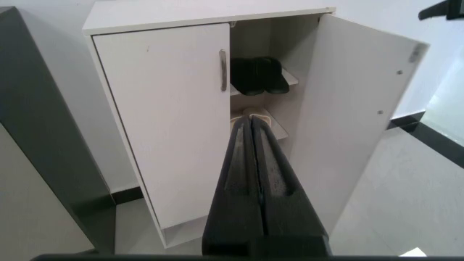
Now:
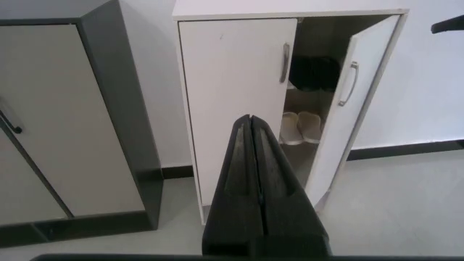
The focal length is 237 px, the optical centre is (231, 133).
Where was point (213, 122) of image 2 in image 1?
[156, 141]
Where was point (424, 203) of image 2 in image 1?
[374, 184]
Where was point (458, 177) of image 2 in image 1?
[398, 154]
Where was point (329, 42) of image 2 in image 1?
[268, 42]
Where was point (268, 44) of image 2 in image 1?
[201, 52]
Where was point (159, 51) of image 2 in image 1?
[86, 67]
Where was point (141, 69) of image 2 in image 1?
[67, 89]
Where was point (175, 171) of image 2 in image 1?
[127, 194]
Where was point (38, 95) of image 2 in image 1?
out of view
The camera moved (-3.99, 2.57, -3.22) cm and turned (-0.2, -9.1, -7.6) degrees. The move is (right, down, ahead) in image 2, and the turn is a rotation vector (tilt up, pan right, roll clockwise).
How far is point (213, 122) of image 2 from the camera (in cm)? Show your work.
Same point in image 1: (156, 141)
Lens distortion: small
Without the rotation = (156, 141) rotated by (0.2, 9.1, 7.6) degrees = (195, 133)
Disparity in x = 195 - 213 = -18 px
Pixels from centre = 195 - 231 = -36 px
Depth = (focal length · move right - pixels from centre · move ahead) / disparity = (237 · (-3.99) - (-36) · (-3.22)) / (-18) = (-945.63 - 115.92) / (-18) = -1061.55 / (-18) = 59.0 cm
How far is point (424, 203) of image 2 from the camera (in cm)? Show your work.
Same point in image 1: (374, 184)
Lens distortion: small
Without the rotation = (374, 184) rotated by (0.2, 9.1, 7.6) degrees = (422, 212)
Disparity in y = 212 - 203 = 9 px, too small to triangulate
Estimated depth ≈ 94.5 cm
